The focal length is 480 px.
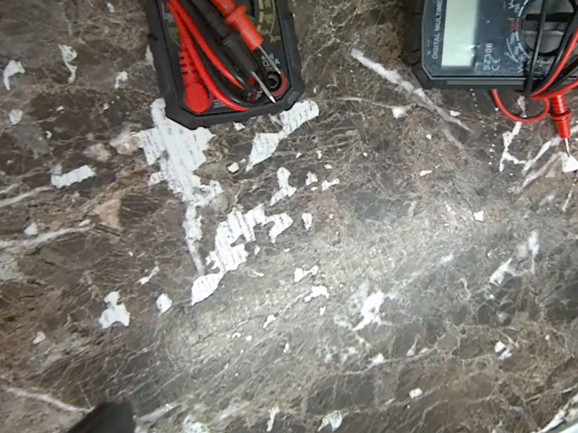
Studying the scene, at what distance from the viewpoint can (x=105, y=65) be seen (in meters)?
0.24

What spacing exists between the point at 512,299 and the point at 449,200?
0.276 feet

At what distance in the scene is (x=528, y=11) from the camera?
217 millimetres

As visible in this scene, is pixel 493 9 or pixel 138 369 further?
pixel 138 369

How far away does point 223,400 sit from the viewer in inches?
11.62

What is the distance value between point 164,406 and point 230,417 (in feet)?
0.12

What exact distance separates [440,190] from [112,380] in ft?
0.68

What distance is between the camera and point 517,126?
0.28 meters

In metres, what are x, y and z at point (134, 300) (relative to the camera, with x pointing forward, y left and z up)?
(0.271, 0.078, -0.039)

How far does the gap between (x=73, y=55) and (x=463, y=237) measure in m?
0.23

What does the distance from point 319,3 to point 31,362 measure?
8.89 inches

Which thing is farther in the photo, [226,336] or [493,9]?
[226,336]

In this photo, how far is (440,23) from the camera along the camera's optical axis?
22.2cm

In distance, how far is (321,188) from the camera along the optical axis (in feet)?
0.89

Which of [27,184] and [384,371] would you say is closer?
[27,184]

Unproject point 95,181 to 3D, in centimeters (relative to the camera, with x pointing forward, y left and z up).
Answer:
(25.3, 9.3, 1.8)

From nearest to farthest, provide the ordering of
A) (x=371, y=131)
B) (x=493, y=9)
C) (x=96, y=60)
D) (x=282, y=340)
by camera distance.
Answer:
(x=493, y=9) → (x=96, y=60) → (x=371, y=131) → (x=282, y=340)

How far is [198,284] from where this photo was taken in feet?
0.90

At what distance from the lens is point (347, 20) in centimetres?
24.7

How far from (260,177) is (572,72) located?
17.2 centimetres

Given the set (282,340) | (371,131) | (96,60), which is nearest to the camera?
(96,60)

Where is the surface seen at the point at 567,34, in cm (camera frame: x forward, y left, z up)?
(21.1, -13.7, 8.4)

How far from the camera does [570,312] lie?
1.050 ft
